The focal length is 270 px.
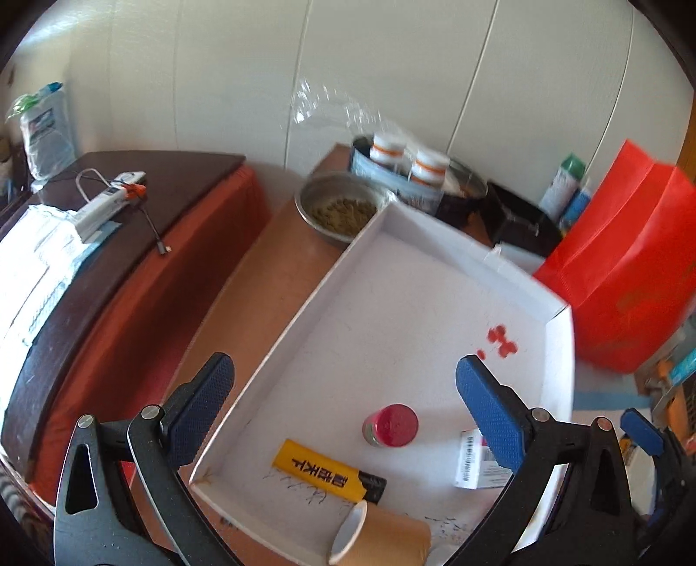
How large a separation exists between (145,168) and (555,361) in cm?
92.3

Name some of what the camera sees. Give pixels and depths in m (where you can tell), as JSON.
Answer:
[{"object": "yellow lighter", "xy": [322, 473], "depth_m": 0.144}, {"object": "white tray", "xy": [435, 279], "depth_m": 0.266}, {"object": "small carton", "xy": [472, 464], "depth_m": 0.146}, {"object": "red-capped bottle", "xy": [392, 425], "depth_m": 0.143}, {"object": "paper tube", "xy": [383, 538]}]

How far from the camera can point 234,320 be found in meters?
0.224

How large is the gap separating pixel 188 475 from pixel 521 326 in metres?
0.341

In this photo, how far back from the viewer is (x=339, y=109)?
0.440 metres

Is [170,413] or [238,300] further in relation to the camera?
[238,300]

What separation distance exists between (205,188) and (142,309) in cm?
29.8

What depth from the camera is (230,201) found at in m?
0.544

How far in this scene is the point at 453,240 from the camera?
262 mm

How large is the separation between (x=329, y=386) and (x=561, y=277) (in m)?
0.336

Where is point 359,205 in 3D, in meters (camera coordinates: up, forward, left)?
(0.111, 0.359, -0.021)

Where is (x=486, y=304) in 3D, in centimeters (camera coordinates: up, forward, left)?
(-2.1, 25.9, -15.2)

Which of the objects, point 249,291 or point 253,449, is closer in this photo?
point 253,449

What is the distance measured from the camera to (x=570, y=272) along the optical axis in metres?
0.263

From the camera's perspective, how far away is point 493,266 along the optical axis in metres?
0.257

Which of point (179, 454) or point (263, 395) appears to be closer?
point (179, 454)

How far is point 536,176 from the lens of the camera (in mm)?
508

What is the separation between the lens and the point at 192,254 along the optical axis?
1.446 feet
